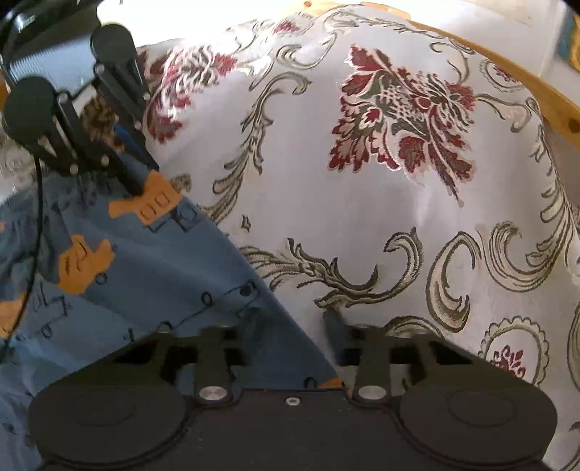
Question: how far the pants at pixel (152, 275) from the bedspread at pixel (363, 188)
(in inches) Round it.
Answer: Around 6 in, point to point.

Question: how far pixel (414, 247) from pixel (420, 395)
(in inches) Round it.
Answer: Around 4 in, point to point.

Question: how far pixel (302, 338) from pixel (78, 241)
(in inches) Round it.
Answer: Around 7 in, point to point.

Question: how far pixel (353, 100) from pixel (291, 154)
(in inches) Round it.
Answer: Around 3 in, point to point.

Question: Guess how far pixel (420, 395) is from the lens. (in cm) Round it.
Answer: I'd say 5 cm.

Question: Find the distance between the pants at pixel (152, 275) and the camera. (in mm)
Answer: It's about 158 mm away.

